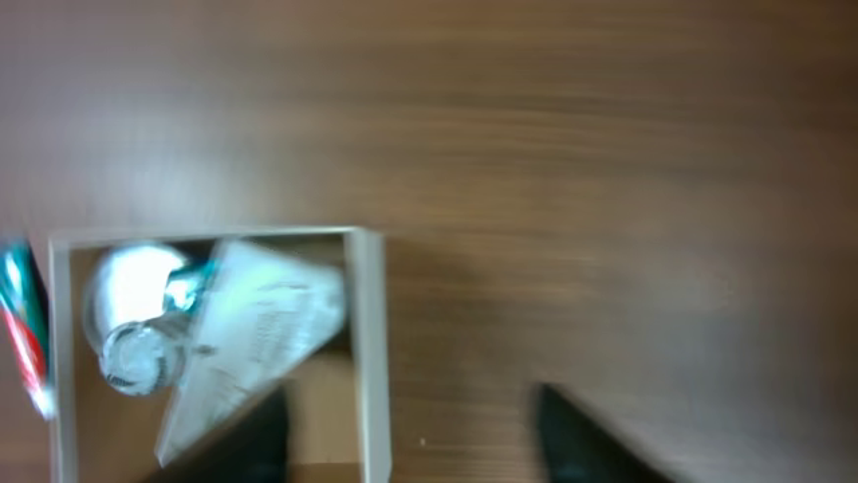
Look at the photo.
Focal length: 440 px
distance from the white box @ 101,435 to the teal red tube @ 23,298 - 0.152 m
